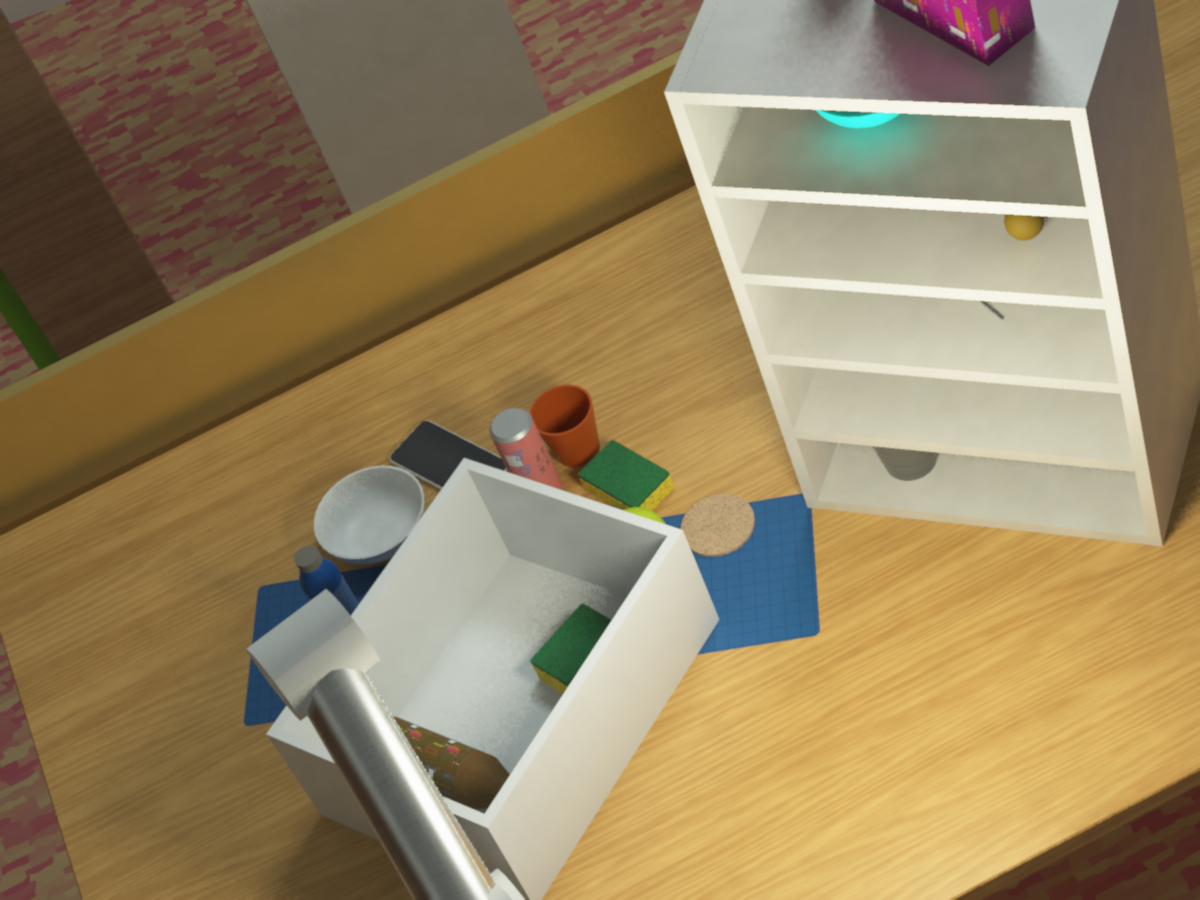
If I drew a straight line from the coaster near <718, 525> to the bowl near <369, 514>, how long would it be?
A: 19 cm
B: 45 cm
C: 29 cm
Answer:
B
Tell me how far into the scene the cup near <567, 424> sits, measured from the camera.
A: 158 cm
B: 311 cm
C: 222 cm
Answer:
B
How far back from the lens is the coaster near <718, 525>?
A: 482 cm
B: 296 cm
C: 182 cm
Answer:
B
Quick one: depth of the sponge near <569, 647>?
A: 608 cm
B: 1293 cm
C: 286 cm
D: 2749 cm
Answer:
C
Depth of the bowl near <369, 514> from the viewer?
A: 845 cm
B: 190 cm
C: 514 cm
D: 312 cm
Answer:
D
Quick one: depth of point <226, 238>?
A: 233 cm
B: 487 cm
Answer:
B
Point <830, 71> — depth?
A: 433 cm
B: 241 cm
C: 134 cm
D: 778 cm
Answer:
B
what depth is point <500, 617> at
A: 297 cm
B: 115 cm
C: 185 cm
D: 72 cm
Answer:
A
